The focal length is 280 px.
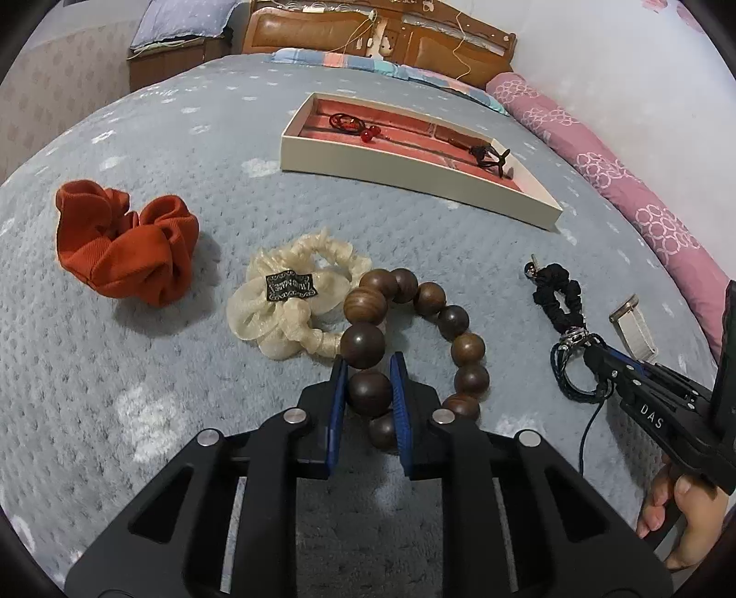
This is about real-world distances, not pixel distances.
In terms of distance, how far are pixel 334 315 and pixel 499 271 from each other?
0.144 m

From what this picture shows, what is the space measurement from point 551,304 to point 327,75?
1.034m

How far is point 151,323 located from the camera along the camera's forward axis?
12.0 centimetres

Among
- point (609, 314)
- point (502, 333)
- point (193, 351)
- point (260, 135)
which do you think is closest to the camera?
point (193, 351)

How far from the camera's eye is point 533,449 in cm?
5.7

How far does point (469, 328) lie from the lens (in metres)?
0.170

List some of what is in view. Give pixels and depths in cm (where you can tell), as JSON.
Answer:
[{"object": "wooden bracelet", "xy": [416, 341]}, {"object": "cream scrunchie", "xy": [295, 304], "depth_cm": 13.1}]

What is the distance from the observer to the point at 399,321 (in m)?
0.162

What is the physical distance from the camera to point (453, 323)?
6.02 inches

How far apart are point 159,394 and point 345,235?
15.6 centimetres

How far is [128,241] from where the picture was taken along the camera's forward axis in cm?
9.9

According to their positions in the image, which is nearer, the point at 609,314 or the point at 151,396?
the point at 151,396

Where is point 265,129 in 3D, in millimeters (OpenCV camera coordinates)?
(-135, -214, 311)

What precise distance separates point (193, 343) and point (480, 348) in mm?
149

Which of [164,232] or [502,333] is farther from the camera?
[502,333]

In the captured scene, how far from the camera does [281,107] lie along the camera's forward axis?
0.399 metres

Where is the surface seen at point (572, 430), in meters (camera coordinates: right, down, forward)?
(0.130, 0.088, 0.131)

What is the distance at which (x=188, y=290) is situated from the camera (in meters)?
0.141
